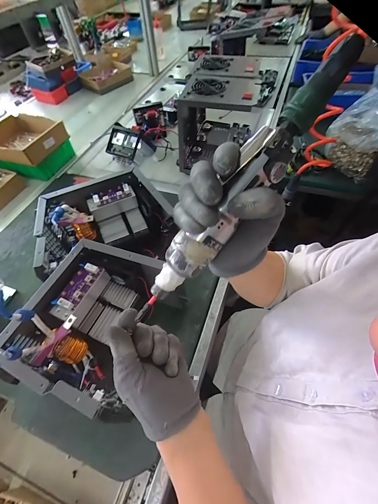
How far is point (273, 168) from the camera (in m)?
0.188
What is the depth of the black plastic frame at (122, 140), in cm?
73.7
